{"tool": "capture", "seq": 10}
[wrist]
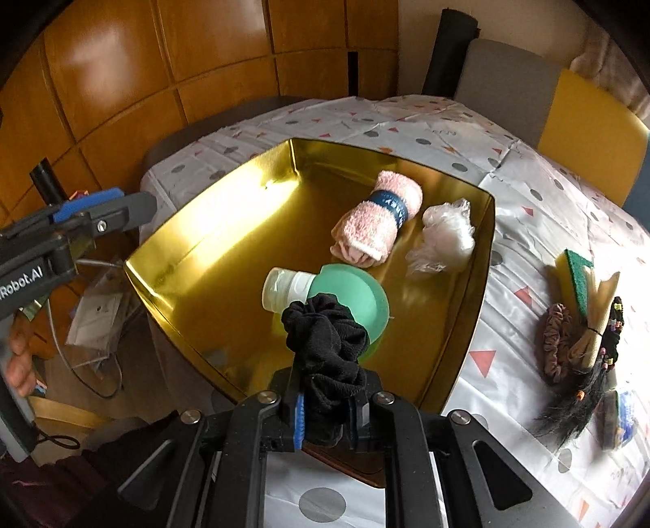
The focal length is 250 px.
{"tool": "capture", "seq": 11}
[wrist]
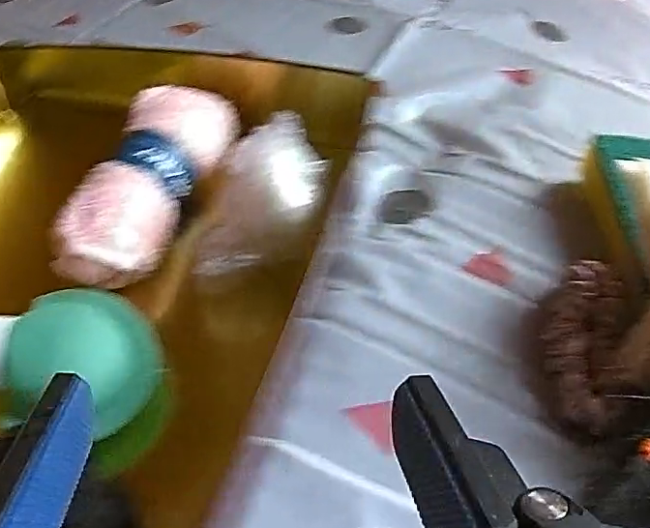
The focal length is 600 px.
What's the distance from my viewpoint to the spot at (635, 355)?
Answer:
Approximately 0.220 meters
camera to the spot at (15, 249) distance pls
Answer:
Approximately 0.286 meters
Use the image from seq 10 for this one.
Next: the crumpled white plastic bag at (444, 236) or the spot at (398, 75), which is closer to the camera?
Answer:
The crumpled white plastic bag at (444, 236)
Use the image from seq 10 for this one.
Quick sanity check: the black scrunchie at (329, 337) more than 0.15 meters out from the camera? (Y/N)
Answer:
N
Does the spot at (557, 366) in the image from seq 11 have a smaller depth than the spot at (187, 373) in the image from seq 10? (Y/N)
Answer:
N
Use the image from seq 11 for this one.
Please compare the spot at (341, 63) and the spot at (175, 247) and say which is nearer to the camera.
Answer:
The spot at (175, 247)
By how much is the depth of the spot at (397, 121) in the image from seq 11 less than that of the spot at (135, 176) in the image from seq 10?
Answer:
0.277 meters
